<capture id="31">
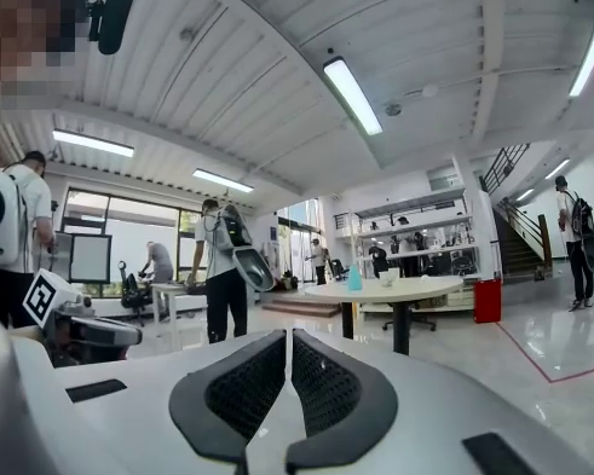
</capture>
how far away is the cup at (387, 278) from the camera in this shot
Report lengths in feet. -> Around 3.1 feet.
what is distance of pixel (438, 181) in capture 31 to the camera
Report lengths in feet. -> Looks like 21.1 feet.
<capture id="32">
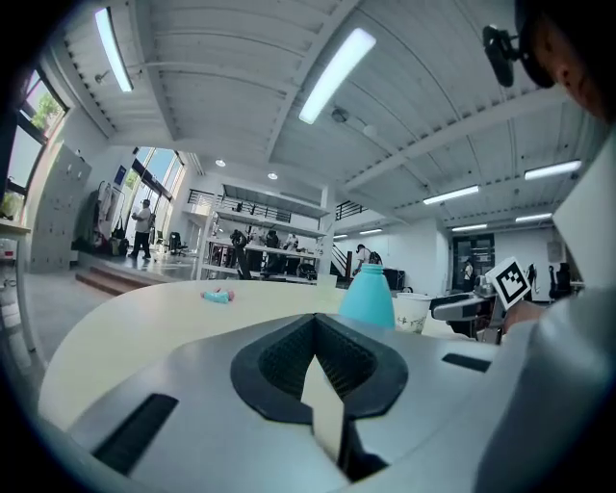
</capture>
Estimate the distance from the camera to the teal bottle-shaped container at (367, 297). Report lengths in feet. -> Depth: 0.5 feet.
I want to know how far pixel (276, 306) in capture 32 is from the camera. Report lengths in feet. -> That's 1.3 feet.
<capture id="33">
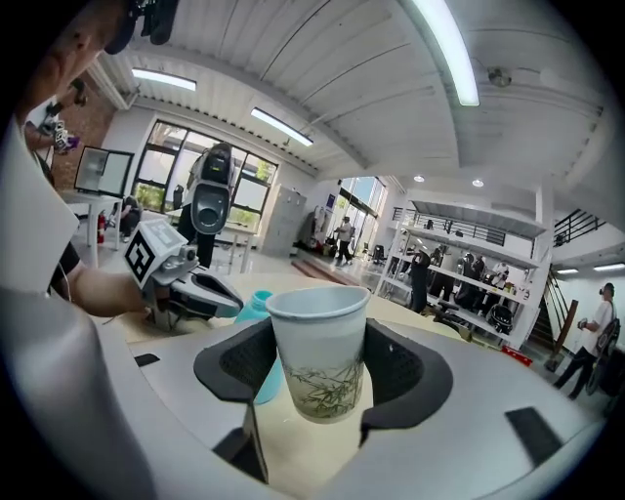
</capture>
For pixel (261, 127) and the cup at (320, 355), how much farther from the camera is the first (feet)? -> About 8.4 feet further away.
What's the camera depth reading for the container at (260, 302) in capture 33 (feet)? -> Close to 0.4 feet.
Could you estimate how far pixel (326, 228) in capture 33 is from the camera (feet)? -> Around 16.4 feet.
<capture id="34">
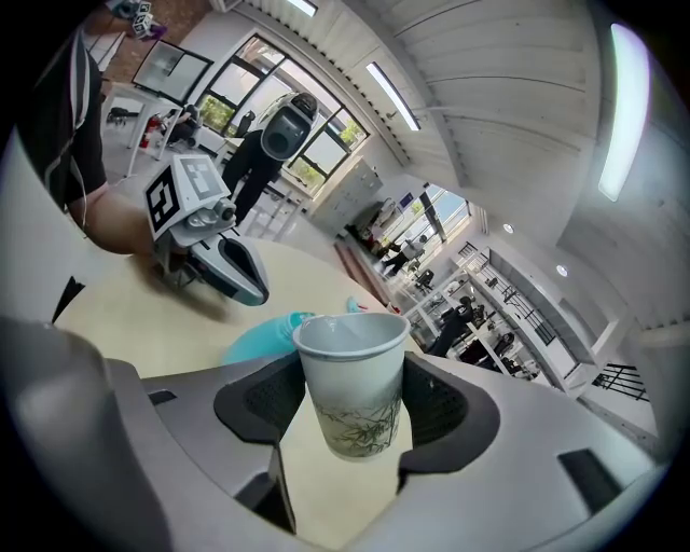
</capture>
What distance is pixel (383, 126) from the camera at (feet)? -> It's roughly 9.6 feet from the lens.
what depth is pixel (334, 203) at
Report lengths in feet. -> The depth is 11.7 feet.
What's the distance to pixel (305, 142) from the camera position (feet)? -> Maybe 9.8 feet.
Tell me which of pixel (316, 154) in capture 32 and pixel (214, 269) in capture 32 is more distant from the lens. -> That would be pixel (316, 154) in capture 32.
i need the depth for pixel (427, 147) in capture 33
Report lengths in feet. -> Around 6.0 feet.
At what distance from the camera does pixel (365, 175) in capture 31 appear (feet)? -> That's 11.7 feet.
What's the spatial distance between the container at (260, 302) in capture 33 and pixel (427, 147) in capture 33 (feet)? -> approx 9.9 feet
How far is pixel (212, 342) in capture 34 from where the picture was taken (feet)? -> The camera is 0.5 feet from pixel (212, 342) in capture 34.
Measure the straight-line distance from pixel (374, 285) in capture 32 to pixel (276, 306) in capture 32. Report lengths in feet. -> Somewhere around 1.0 feet.
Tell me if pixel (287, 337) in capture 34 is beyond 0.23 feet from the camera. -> yes
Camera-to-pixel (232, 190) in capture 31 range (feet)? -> It's about 13.9 feet away.
